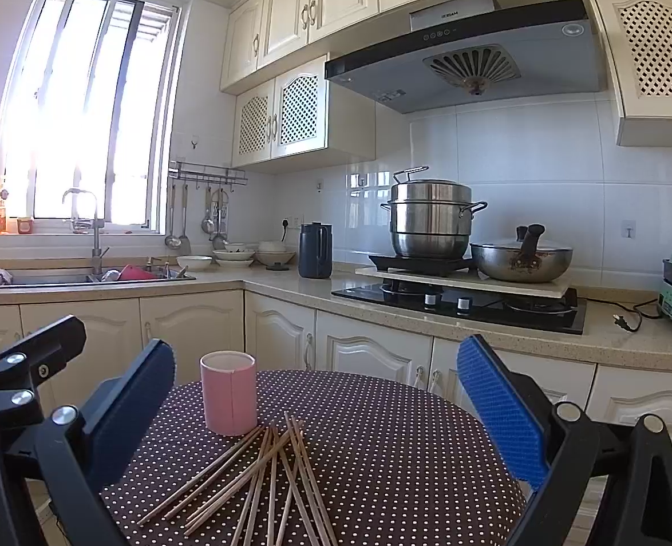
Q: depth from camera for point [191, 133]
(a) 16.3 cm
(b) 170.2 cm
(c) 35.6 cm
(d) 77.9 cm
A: (b)
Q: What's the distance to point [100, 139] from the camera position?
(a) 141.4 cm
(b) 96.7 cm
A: (a)
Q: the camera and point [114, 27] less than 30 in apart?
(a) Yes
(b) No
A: (b)
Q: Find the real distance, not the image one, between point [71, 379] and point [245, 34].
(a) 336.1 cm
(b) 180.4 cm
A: (b)
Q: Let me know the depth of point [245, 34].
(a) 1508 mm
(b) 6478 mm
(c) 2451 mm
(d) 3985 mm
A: (a)
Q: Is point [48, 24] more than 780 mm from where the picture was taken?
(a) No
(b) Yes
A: (b)
